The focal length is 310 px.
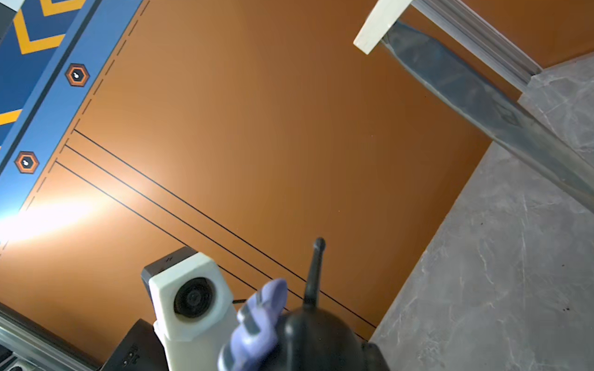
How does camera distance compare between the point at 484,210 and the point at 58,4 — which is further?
the point at 58,4

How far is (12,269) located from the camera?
66.9cm

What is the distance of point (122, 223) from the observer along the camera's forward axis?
0.670 meters

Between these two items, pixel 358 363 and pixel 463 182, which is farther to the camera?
pixel 463 182

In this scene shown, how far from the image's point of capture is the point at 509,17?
59.8 centimetres

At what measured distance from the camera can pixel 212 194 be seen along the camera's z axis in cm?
67.2

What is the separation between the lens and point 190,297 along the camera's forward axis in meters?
0.165

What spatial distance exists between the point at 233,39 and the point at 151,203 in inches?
14.33

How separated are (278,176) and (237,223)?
129 millimetres

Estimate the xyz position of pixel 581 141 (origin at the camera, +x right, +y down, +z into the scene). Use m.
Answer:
(0.413, -0.060, 0.442)

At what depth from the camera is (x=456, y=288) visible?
510 mm

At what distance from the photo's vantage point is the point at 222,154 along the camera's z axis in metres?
0.667

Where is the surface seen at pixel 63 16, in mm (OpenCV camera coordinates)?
(-466, -317, 636)

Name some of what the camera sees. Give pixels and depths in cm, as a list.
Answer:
- orange wall [43, 221]: 66.5 cm

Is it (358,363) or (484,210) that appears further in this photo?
(484,210)

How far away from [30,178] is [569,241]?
92.8cm

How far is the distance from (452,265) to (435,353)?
14.5cm

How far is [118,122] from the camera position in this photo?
655 millimetres
